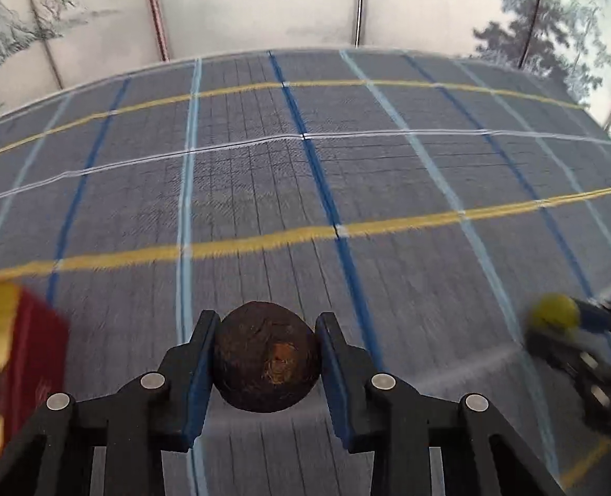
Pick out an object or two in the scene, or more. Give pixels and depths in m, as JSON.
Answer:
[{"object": "dark fruit", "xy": [266, 357], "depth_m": 0.088}, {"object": "red tin", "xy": [40, 348], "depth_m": 0.126}]

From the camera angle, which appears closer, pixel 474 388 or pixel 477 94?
pixel 474 388

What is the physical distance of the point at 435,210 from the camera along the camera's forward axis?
0.231 m

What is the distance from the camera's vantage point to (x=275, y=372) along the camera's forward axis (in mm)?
88

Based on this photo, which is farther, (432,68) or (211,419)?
(432,68)

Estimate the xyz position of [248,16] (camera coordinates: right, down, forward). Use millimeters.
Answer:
(-118, -545, 605)

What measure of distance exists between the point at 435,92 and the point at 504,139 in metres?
0.108

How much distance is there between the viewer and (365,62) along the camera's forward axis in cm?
38.8

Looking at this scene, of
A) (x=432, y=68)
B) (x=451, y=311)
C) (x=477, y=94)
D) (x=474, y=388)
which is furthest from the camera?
(x=432, y=68)

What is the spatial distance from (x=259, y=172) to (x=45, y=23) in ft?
3.276

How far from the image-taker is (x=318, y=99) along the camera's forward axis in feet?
1.039

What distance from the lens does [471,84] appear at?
385 mm

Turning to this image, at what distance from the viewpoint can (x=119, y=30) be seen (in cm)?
58.1

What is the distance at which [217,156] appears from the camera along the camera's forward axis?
0.256 meters

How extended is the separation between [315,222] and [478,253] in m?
0.122

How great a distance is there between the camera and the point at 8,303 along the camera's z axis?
12.1 cm

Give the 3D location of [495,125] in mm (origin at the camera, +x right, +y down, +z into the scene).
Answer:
(234, -143, 320)

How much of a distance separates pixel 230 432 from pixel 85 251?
162 mm
